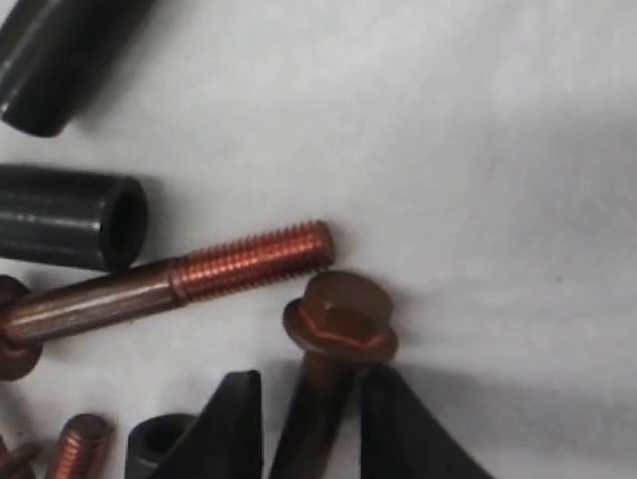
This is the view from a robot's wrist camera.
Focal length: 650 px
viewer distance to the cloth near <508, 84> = 11.0 cm
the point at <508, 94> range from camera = 11.0 cm
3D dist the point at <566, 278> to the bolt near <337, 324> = 4.1 cm
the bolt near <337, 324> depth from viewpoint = 10.6 cm
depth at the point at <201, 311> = 12.9 cm
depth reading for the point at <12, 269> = 13.2 cm
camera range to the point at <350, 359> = 10.7 cm
